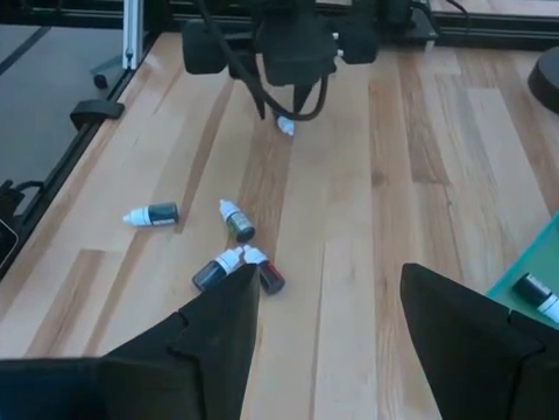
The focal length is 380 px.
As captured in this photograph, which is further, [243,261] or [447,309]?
[243,261]

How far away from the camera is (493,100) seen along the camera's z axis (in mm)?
475

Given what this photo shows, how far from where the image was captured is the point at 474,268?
325mm

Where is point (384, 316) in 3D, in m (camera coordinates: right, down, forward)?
(0.085, 0.086, 0.301)

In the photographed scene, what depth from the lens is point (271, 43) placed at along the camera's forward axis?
0.315 m

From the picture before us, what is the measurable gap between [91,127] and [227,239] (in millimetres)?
241

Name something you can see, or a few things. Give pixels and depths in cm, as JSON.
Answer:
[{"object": "wooden table", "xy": [387, 233], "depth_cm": 35.1}]

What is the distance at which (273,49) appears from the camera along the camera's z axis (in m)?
0.312

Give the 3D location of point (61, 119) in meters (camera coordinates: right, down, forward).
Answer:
(-1.048, -0.434, 1.853)

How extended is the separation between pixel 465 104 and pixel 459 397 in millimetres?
476

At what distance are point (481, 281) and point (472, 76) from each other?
1.066 ft

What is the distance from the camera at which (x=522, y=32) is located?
55.5 cm

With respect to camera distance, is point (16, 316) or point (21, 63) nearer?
point (16, 316)

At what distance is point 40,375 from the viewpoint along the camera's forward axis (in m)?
0.036

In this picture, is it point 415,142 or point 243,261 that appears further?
point 415,142

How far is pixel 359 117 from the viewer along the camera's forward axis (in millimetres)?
459

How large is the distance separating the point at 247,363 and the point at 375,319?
0.757ft

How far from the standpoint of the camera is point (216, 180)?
1.313ft
